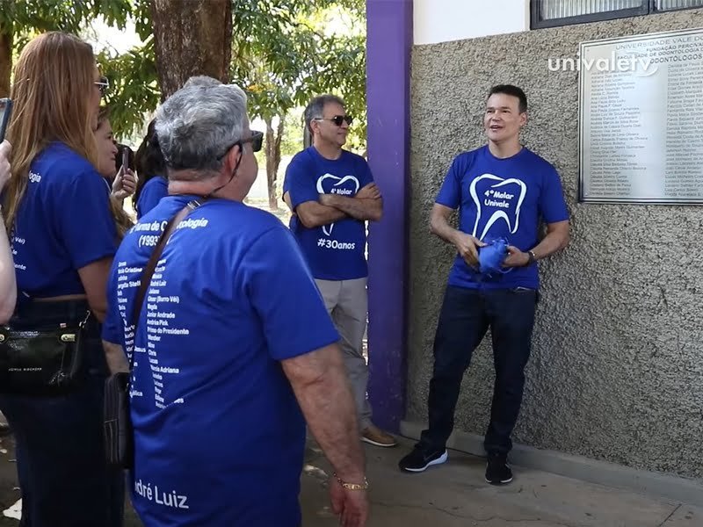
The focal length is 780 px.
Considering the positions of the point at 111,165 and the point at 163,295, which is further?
the point at 111,165

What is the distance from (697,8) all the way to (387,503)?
2791 millimetres

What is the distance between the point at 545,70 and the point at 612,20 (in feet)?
1.34

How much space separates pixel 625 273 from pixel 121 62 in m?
5.30

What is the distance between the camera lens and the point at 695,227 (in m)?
3.66

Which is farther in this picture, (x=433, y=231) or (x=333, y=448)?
(x=433, y=231)

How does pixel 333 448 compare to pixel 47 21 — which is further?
pixel 47 21

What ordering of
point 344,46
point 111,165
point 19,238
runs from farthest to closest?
point 344,46 → point 111,165 → point 19,238

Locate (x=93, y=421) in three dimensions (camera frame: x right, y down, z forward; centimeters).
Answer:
(-80, 49, 240)

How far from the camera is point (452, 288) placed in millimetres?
4160

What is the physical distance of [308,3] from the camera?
998cm

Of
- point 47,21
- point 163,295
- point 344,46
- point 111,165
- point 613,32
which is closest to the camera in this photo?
point 163,295

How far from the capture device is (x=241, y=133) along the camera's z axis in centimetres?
187

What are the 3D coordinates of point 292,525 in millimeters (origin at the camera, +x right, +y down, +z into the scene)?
(-148, 654, 1940)

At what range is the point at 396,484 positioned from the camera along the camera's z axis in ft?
13.7

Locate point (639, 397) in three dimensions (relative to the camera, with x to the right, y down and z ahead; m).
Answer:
(1.45, 0.68, 3.92)

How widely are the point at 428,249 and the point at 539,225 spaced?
761mm

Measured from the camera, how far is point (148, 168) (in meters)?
3.50

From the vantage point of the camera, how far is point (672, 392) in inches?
150

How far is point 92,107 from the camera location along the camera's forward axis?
2449 millimetres

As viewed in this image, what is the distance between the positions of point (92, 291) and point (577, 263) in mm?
2594

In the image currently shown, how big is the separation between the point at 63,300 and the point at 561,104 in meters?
2.73

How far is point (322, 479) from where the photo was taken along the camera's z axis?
4254 millimetres
